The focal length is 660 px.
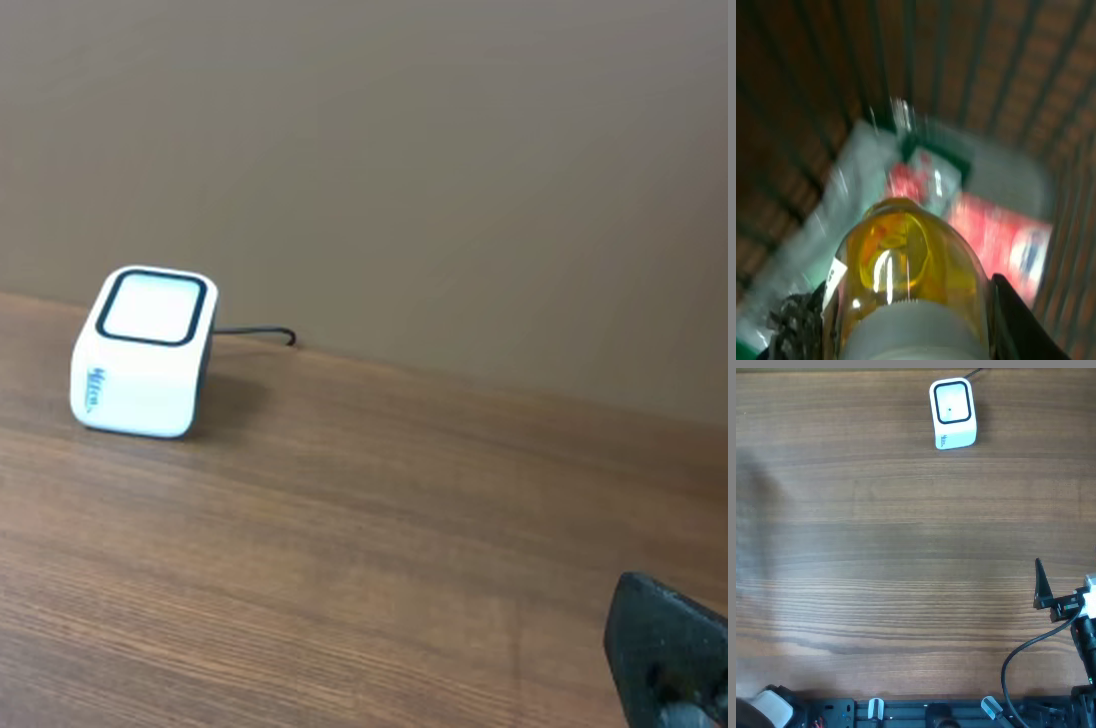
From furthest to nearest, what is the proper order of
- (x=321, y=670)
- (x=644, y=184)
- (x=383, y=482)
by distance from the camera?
1. (x=644, y=184)
2. (x=383, y=482)
3. (x=321, y=670)

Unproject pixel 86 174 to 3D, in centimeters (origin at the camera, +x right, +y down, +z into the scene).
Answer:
(-26.3, -17.9, 59.3)

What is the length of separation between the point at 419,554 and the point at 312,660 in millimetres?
106

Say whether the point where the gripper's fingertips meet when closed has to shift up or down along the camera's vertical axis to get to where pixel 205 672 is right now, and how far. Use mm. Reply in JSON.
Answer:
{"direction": "down", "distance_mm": 108}

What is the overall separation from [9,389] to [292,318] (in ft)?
0.862

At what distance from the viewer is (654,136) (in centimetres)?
53.9

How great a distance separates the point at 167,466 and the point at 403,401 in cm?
22.4

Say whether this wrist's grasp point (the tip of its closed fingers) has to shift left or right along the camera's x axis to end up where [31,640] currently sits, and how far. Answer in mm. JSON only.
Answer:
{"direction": "left", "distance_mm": 144}

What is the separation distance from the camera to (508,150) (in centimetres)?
55.2

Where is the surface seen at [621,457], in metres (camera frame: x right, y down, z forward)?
(0.204, 0.075, 0.551)

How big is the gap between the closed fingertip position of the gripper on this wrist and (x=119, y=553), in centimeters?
29.4

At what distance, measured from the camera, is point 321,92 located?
0.545m

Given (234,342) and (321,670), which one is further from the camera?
(234,342)

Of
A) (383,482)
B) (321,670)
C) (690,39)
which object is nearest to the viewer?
(321,670)

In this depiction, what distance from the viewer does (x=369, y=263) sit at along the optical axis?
604mm

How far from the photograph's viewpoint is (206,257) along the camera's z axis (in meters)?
0.616

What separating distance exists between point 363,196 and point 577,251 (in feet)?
0.619

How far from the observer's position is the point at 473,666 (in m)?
0.331

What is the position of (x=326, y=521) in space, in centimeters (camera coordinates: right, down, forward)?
(-2.4, 9.8, 41.2)

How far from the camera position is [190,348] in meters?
0.455

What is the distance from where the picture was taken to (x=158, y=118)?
0.565m

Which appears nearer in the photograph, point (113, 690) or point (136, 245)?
point (113, 690)

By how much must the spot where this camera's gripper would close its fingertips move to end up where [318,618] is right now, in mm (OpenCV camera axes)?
(-13, 96, 244)

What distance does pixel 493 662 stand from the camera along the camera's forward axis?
33.6 centimetres

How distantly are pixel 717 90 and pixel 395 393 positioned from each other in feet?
1.110

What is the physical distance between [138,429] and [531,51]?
413 mm

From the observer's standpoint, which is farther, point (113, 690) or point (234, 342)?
point (234, 342)
